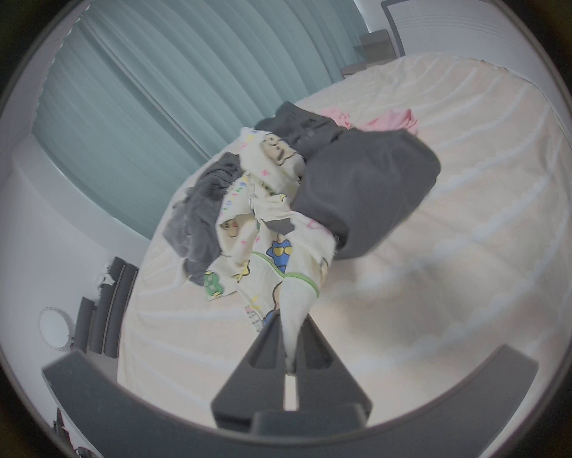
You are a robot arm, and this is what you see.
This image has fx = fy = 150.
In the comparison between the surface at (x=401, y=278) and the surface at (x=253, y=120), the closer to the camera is the surface at (x=401, y=278).
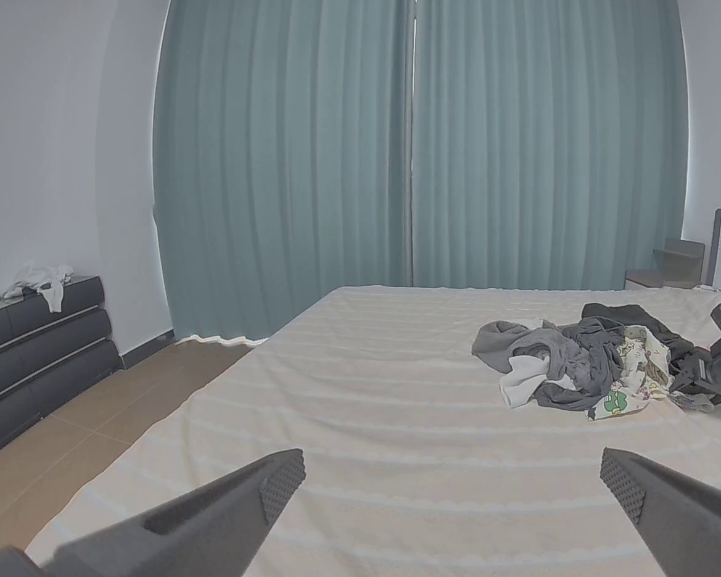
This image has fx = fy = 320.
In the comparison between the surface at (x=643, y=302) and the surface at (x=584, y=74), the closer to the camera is the surface at (x=643, y=302).
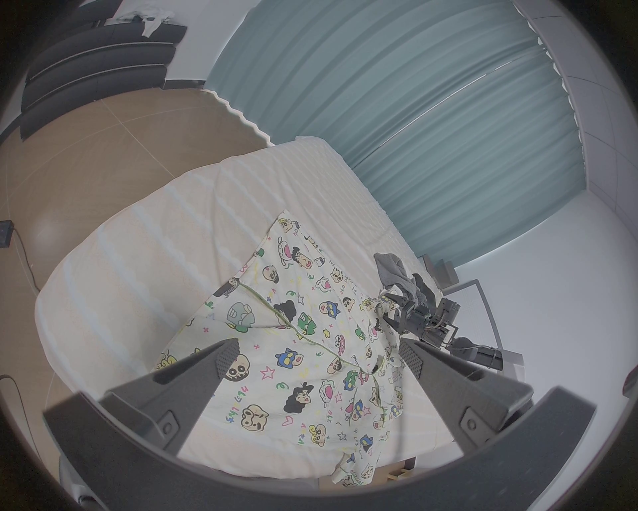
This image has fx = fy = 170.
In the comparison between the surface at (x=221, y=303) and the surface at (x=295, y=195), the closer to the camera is the surface at (x=221, y=303).
